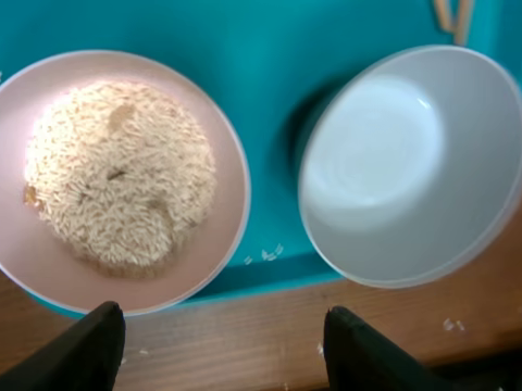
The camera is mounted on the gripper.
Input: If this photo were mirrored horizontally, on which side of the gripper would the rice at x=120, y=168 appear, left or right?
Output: right
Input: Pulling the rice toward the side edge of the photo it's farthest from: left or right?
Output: right
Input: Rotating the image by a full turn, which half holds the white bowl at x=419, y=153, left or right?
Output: right
